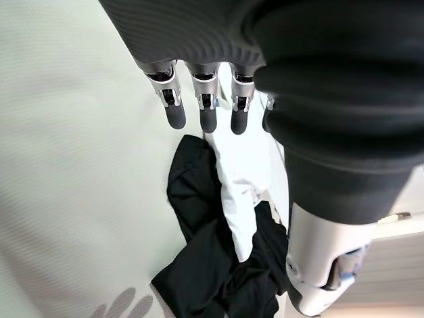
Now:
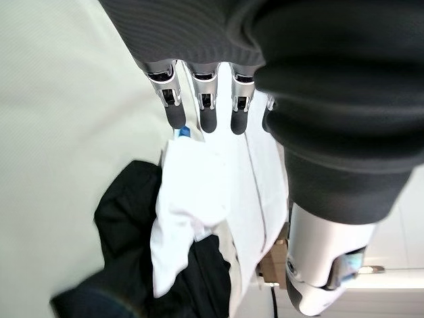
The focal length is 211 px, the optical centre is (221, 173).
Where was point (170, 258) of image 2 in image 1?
[244, 224]
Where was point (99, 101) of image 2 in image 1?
[141, 79]
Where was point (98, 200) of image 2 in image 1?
[166, 179]
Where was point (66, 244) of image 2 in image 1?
[151, 225]
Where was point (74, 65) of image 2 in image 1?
[111, 42]
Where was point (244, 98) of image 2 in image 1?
on the gripper
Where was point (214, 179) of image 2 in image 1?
[255, 146]
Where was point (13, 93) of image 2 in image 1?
[67, 79]
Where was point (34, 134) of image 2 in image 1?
[97, 120]
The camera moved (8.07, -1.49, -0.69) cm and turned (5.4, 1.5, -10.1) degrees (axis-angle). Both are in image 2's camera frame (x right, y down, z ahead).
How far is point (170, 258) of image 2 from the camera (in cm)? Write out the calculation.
Match in image 1: (244, 224)
Lens distortion: small
With the camera's turn undone = (244, 224) rotated by (-5.4, -1.5, 10.1) degrees = (228, 248)
Shift in x = 228 − 170 = 58 px
Pixels from centre = 228 − 221 = 7 px
Depth = (focal length × move right − pixels from centre × move ahead) / shift = (211 × 8.07 − 7 × (-0.69)) / 58 = (1702.77 − (-4.83)) / 58 = 1707.6 / 58 = 29.4 cm
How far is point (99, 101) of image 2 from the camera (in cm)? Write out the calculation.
Match in image 1: (141, 79)
Lens distortion: small
With the camera's turn undone = (141, 79) rotated by (-5.4, -1.5, 10.1) degrees = (153, 89)
Shift in x = 153 − 99 = 54 px
Pixels from centre = 153 − 221 = -68 px
Depth = (focal length × move right − pixels from centre × move ahead) / shift = (211 × 8.07 − (-68) × (-0.69)) / 54 = (1702.77 − 46.92) / 54 = 1655.85 / 54 = 30.7 cm
